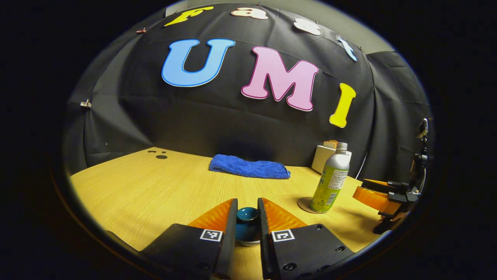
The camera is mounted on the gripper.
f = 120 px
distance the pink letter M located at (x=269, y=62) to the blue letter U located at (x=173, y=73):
447 mm.
